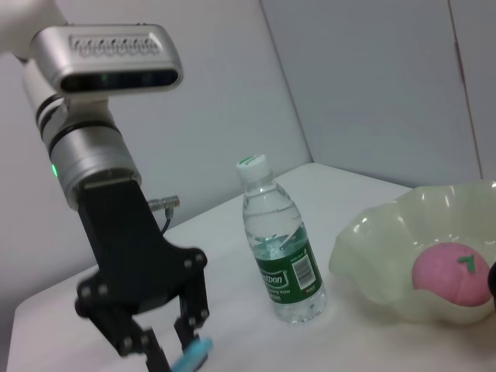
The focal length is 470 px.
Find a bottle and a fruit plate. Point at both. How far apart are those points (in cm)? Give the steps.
Bottle: at (274, 228), depth ≈ 45.7 cm
Fruit plate: at (376, 251), depth ≈ 52.4 cm
Difference across the image ≈ 12.0 cm
Depth difference = 52.4 − 45.7 = 6.7 cm
Straight-line distance = √(difference across the image² + depth difference²) = √(12.0² + 6.7²) = 13.7 cm
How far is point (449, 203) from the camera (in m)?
0.530
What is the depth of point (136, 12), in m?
0.801
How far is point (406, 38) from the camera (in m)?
0.586
